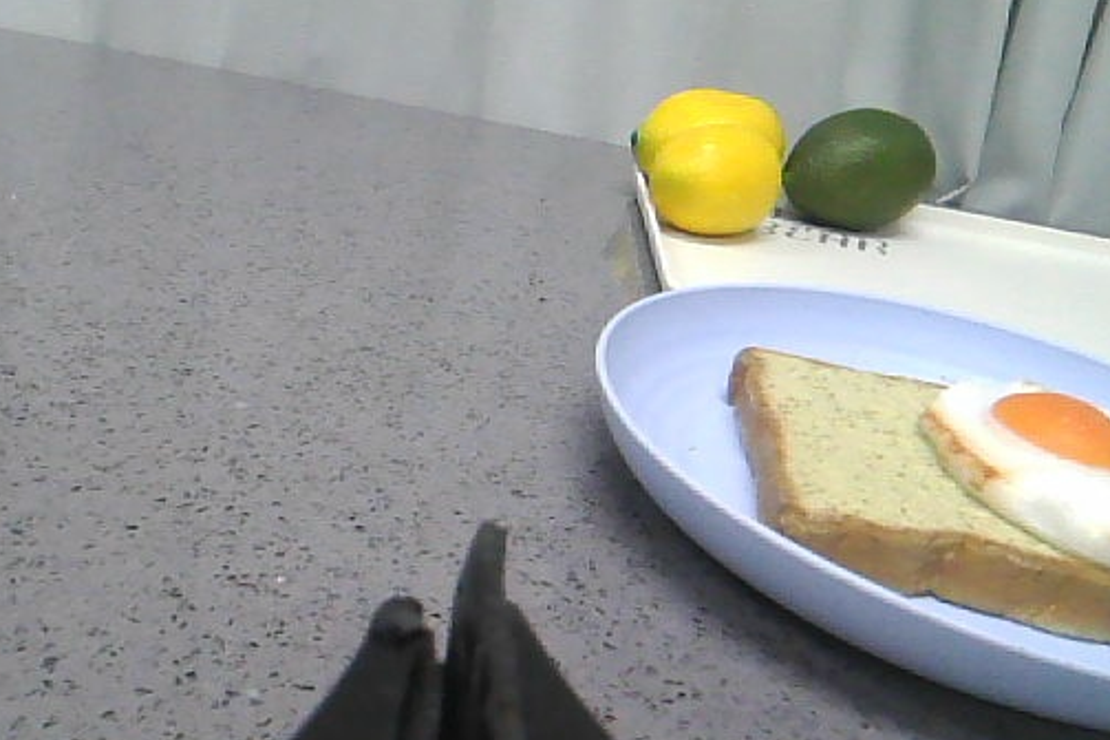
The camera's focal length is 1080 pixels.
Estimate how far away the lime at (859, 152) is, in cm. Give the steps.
True size ≈ 6.6 cm
Opposite edges: (859, 109), (859, 230)
Size in pixels = 230 - 109 = 121 px
Distance from the camera = focal length * true size / size in pixels = 1080 * 6.6 / 121 = 58.9 cm
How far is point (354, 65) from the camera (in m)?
0.74
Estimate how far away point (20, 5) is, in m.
0.74
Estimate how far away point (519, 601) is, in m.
0.26
